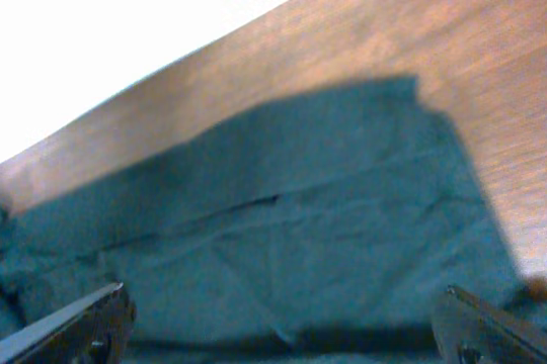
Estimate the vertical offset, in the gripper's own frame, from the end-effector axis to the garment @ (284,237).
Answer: down by 0.092 m
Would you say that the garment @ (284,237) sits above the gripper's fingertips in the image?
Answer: yes
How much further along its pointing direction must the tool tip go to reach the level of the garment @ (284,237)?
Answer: 0.169 m
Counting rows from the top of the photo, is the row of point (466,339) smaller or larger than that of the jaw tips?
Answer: larger
